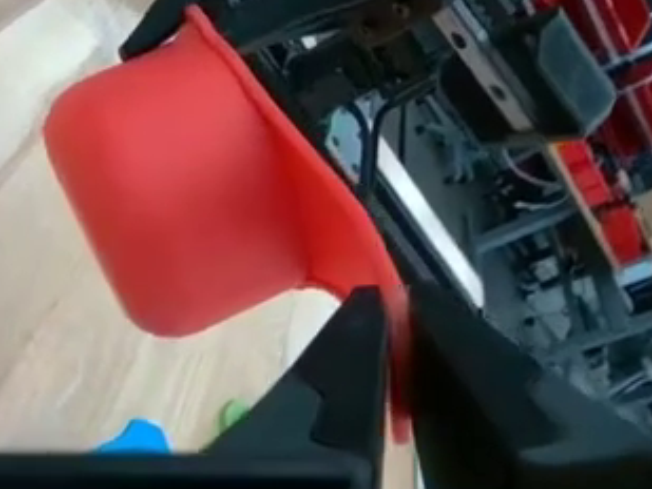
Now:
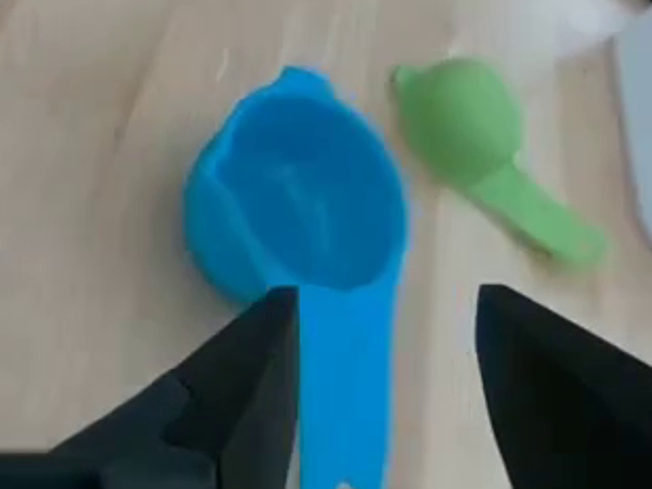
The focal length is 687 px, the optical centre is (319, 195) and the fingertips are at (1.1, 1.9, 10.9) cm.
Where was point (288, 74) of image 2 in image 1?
[132, 426]
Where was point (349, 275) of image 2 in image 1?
out of view
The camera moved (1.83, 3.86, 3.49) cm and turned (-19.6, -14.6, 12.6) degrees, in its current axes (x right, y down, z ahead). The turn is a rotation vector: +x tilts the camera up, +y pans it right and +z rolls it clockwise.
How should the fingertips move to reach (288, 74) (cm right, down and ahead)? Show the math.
Match in image 1: (132, 426)
Lens distortion: small
Without the rotation = (132, 426) rotated by (19.6, 14.6, -12.6) degrees = (342, 194)
Shift in y = 194 - 74 = 120 px
Pixels from centre = 194 - 195 = -1 px
Depth = (focal length · move down - pixels from centre · move ahead) / shift = (687 · 3.86 - (-1) · 3.49) / 120 = (2651.82 - (-3.49)) / 120 = 2655.31 / 120 = 22.1 cm
Right of the camera = (x - centre x) · depth / focal length = (288 - 319) · 22.1 / 687 = -1.0 cm
Down from the camera = (y - centre y) · depth / focal length = (74 - 195) · 22.1 / 687 = -3.9 cm
Offset = (right, down, depth) - fingertips = (-1.0, -3.9, 22.1) - (1.1, 1.9, 10.9) = (-2.1, -5.8, 11.2) cm
Would closing now pinch that exact spot? no
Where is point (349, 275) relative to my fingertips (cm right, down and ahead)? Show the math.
Match in image 1: out of view, so can't triangulate
Estimated depth ≈ 21.7 cm
Right of the camera = (x - centre x) · depth / focal length = (349 - 319) · 21.7 / 687 = 0.9 cm
Down from the camera = (y - centre y) · depth / focal length = (275 - 195) · 21.7 / 687 = 2.5 cm
Offset = (right, down, depth) - fingertips = (0.9, 2.5, 21.7) - (1.1, 1.9, 10.9) = (-0.2, 0.6, 10.8) cm
Would closing now pinch that exact spot? no
